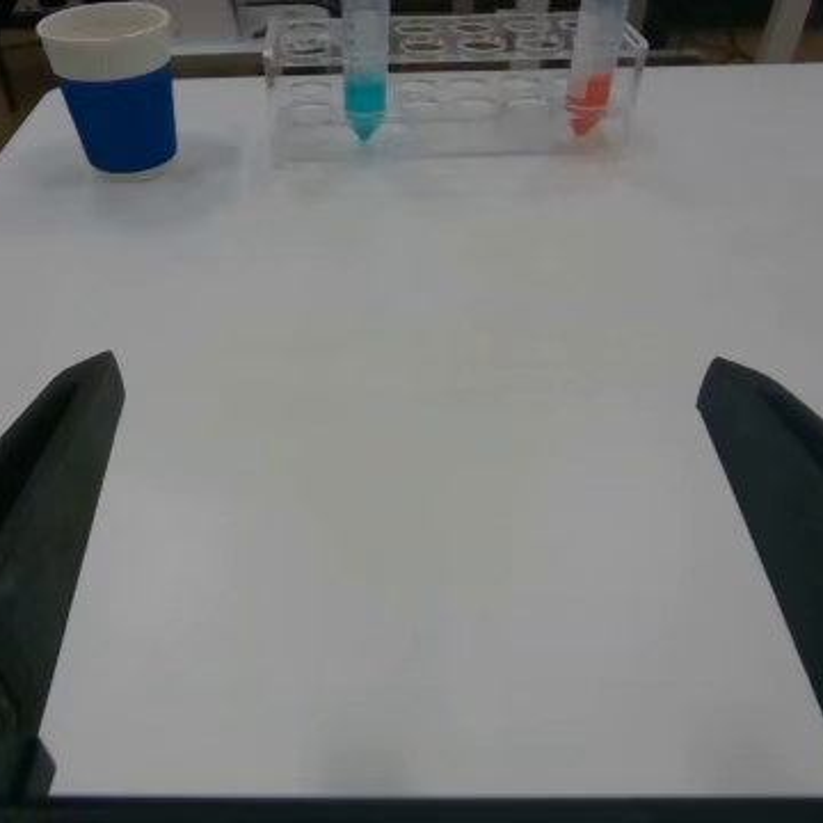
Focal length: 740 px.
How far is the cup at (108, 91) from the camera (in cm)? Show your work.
True size ≈ 6.2 cm
Edge pixels: (65, 93), (170, 89)
Size in pixels = √((170 - 65)² + (93 - 89)²) = 105 px
Depth = focal length · true size / size in pixels = 740 · 6.2 / 105 = 43.7 cm
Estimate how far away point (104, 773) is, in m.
0.215
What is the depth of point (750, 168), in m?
0.486
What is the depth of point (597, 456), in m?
0.301
